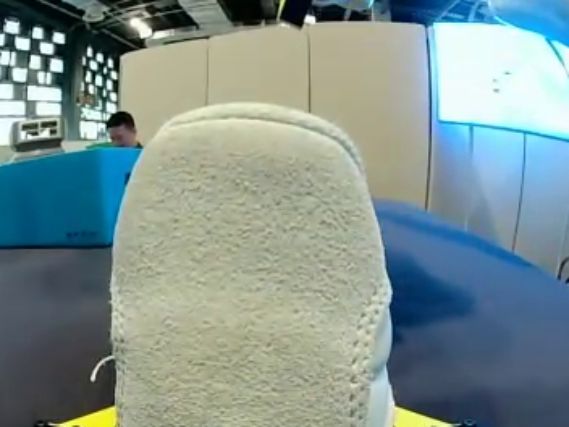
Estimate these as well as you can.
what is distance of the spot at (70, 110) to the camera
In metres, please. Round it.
5.4
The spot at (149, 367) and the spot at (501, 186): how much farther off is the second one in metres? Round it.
2.0
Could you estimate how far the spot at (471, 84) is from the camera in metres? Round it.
1.7
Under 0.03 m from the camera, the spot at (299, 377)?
no
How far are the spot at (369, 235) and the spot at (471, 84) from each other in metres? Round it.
2.1
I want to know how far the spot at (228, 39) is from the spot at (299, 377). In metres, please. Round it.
2.7
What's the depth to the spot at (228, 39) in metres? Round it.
2.3
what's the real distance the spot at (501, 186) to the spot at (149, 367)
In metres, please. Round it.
2.6
